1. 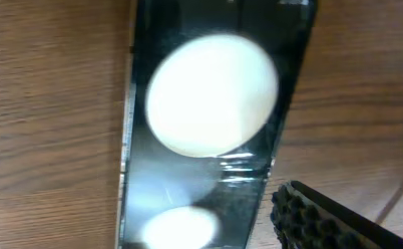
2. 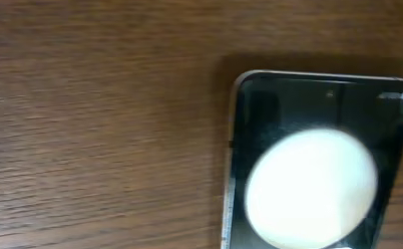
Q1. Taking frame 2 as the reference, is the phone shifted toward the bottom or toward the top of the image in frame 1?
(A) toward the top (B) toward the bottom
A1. A

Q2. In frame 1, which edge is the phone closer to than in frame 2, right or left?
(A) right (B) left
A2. B

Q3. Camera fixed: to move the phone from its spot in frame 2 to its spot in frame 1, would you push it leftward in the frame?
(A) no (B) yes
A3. B

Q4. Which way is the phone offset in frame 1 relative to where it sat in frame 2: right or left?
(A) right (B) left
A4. B

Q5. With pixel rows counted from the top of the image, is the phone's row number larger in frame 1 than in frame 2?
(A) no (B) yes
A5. A

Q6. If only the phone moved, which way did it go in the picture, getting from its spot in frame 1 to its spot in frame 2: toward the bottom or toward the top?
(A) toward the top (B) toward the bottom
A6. B

